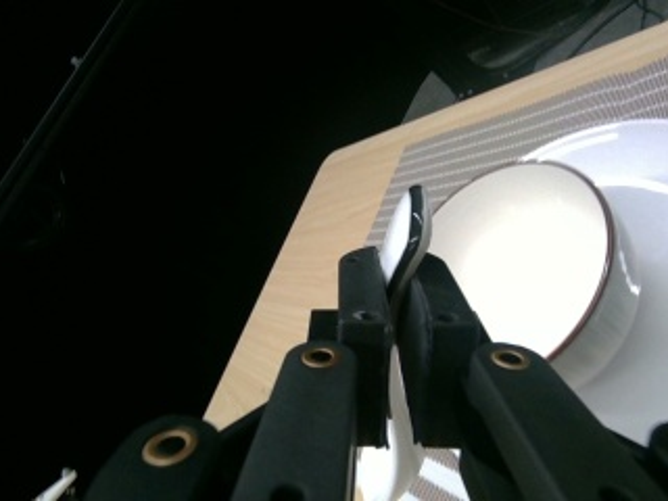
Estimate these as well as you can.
> Could you work out the distance between the cup seen at [527, 259] and the spot at [462, 76]?
About 159.0 cm
> Along the viewing direction, how far away is the spot at [378, 209]?
About 44.8 cm
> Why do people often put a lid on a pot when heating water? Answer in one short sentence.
A lid traps heat so the water boils faster.
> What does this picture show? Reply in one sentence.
A black robotic gripper holds a white utensil with a dark edge over a wooden table, next to a dark-rimmed white bowl or cup on a white plate and a striped placemat.
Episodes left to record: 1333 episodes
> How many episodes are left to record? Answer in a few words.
1333 episodes
> From this vantage point, how far off is the cup seen at [527, 259]?
About 20.1 cm
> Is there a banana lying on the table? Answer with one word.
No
